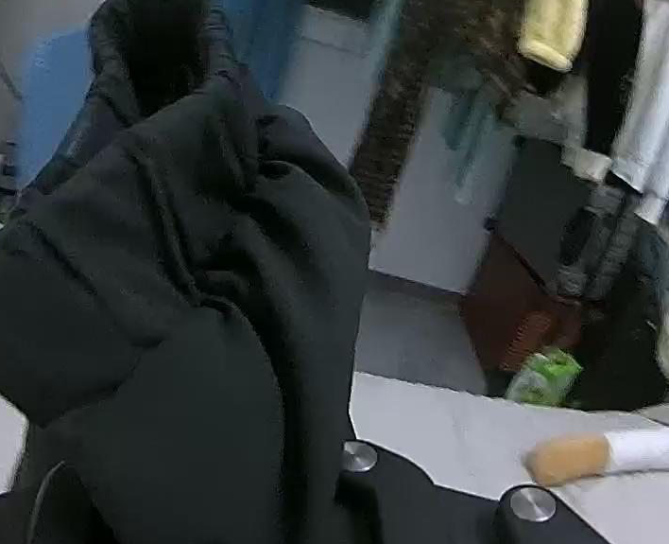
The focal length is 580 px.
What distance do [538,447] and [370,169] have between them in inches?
31.10

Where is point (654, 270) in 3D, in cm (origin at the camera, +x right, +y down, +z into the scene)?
(114.2, 3.1, 185.5)

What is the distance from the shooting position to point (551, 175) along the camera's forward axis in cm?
201.2

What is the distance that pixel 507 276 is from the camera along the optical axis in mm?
2217

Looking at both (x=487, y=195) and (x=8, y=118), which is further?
(x=487, y=195)

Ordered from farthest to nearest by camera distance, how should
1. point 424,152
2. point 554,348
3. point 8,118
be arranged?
point 424,152 > point 554,348 > point 8,118

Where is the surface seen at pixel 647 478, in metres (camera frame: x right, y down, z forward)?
(0.562, 0.375, 0.882)

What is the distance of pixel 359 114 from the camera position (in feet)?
7.113

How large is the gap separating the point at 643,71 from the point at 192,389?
154.1 cm

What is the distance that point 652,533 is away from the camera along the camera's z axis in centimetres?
76.1

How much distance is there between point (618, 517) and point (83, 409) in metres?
0.936

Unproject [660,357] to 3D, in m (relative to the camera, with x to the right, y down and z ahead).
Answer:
(1.142, 0.326, 1.793)

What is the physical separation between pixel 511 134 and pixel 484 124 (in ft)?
2.185

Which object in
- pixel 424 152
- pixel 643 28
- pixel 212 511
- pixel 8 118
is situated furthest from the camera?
pixel 424 152

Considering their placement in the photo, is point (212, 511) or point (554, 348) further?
point (554, 348)

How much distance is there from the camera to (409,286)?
256.2cm

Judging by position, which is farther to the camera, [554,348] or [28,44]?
[554,348]

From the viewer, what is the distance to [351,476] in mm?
79

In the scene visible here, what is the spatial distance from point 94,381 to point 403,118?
1333mm

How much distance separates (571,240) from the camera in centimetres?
186.7

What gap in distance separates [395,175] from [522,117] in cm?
108.3

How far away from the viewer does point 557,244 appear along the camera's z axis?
191.7 centimetres

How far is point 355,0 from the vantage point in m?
1.847
